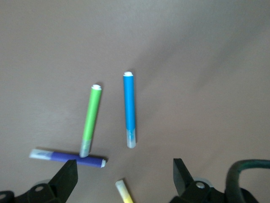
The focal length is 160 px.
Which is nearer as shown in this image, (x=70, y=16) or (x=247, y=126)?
(x=70, y=16)

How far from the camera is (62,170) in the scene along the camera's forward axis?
127 mm

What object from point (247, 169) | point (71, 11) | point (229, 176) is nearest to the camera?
point (229, 176)

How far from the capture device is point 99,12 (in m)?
0.24

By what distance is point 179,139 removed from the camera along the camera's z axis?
30.5 centimetres

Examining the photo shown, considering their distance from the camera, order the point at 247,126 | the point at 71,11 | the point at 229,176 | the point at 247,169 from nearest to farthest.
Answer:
the point at 229,176 < the point at 71,11 < the point at 247,126 < the point at 247,169

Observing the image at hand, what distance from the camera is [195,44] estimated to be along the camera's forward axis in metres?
0.26

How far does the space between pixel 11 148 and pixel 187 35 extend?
1.171 ft

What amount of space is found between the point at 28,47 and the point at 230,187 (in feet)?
1.00

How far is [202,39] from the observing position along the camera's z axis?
0.856 ft

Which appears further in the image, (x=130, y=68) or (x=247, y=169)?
(x=247, y=169)

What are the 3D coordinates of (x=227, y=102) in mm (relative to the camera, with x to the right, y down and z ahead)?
(164, 0, 291)

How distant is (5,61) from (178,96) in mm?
287

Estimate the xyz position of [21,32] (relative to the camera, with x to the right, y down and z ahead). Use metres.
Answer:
(-0.174, -0.106, 0.246)

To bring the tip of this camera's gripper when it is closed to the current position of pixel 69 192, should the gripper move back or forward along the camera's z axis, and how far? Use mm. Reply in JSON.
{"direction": "back", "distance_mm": 33}

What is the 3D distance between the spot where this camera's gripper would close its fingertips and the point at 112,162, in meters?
0.16

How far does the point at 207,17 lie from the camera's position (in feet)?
0.83

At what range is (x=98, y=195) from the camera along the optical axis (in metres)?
0.32

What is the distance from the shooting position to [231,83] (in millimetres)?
282

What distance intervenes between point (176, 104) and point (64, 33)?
21.4cm

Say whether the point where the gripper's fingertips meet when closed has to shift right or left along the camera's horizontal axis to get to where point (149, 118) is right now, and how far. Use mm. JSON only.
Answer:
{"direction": "right", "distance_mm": 34}

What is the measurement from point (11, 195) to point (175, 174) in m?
0.12

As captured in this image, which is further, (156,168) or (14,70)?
(156,168)

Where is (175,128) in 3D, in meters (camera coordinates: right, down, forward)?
(0.073, 0.049, 0.299)

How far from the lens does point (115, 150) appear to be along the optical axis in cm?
30.4

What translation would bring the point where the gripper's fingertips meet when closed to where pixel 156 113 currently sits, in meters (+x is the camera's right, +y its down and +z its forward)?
(0.047, -0.040, 0.126)

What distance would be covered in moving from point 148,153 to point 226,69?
0.672 ft
